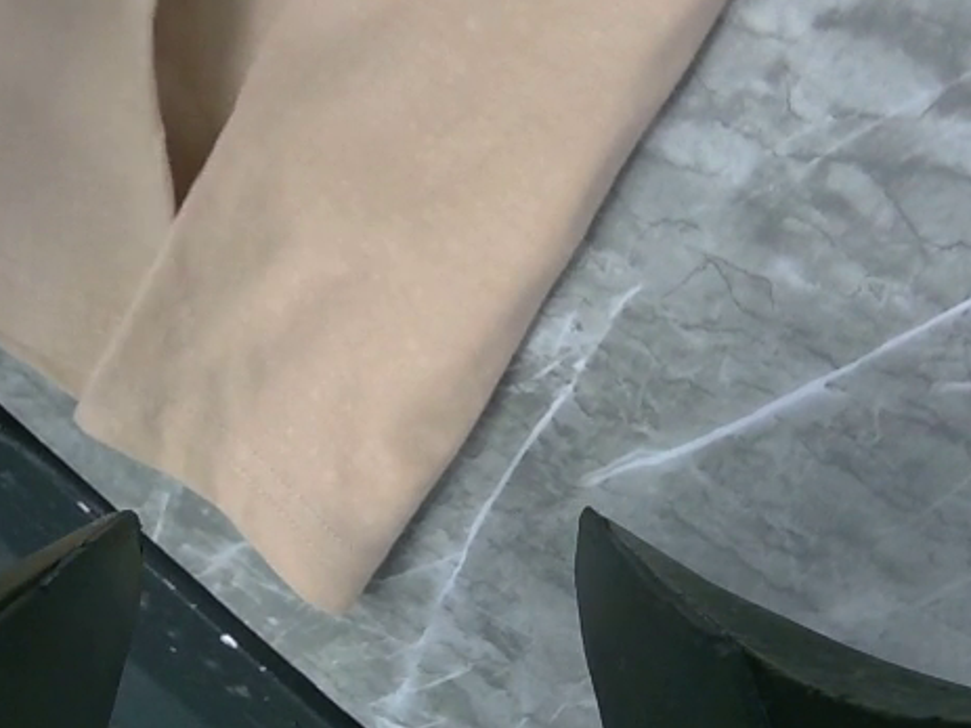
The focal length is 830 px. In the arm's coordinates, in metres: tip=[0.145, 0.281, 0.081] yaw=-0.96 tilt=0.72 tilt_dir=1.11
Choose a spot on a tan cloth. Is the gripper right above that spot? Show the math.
Tan cloth: at (405, 114)
Spot straight below the gripper: (459, 448)
Offset right in the picture ≈ -0.015 m
Offset up in the picture ≈ 0.078 m
Picture right, in the arm's axes = (cos(yaw), sin(yaw)) = (cos(-0.96), sin(-0.96)) = (0.574, -0.819)
Picture up, in the arm's axes = (-sin(yaw), cos(yaw)) = (0.819, 0.574)
Move = offset right · picture right + offset up · picture up = -0.015 · (0.574, -0.819) + 0.078 · (0.819, 0.574) = (0.055, 0.057) m
New position = tip + move = (0.145, 0.281) + (0.055, 0.057) = (0.200, 0.338) m
Length of the move = √(0.055² + 0.057²) = 0.079 m
Lined up (within 0.02 m)? 0.079 ≥ 0.02, so no
